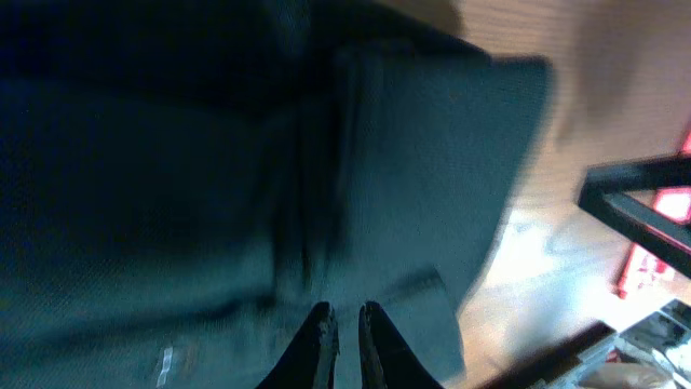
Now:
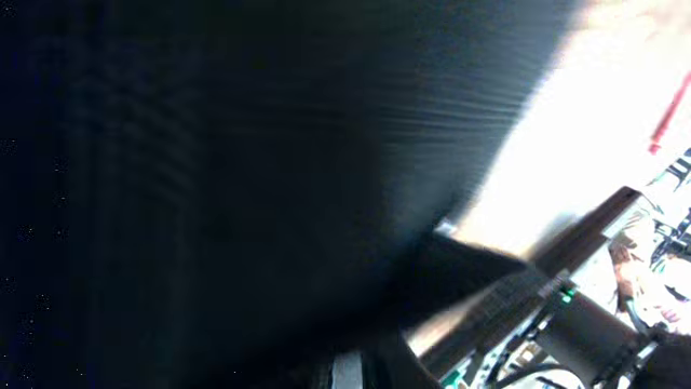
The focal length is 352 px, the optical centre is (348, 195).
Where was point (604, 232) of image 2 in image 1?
[579, 359]
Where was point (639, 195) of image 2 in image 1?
[614, 333]
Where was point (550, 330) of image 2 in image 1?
out of view
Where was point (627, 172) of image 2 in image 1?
[599, 311]
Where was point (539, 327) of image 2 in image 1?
out of view
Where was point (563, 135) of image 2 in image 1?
[526, 269]
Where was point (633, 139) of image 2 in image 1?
[595, 283]
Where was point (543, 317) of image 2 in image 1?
out of view
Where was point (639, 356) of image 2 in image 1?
out of view
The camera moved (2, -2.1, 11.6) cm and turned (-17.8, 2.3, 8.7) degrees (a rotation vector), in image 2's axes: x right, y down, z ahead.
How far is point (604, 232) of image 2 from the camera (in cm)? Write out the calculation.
Same point in image 1: (579, 359)
Lens distortion: small
Corrected for the turn = (579, 359) rotated by (17.8, -2.3, -8.7) degrees = (556, 206)
Shift in x = 556 - 604 = -48 px
Pixels from centre = 556 - 348 = 208 px
Depth = (focal length * move right - pixels from centre * move ahead) / shift = (352 * 2 - 208 * 11.6) / (-48) = (704 - 2412.8) / (-48) = -1708.8 / (-48) = 35.6 cm
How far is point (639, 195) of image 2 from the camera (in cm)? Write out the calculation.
Same point in image 1: (614, 333)
Lens distortion: small
Corrected for the turn = (614, 333) rotated by (17.8, -2.3, -8.7) degrees = (588, 179)
Shift in x = 588 - 639 = -51 px
Pixels from centre = 588 - 348 = 240 px
Depth = (focal length * move right - pixels from centre * move ahead) / shift = (352 * 2 - 240 * 11.6) / (-51) = (704 - 2784) / (-51) = -2080 / (-51) = 40.8 cm
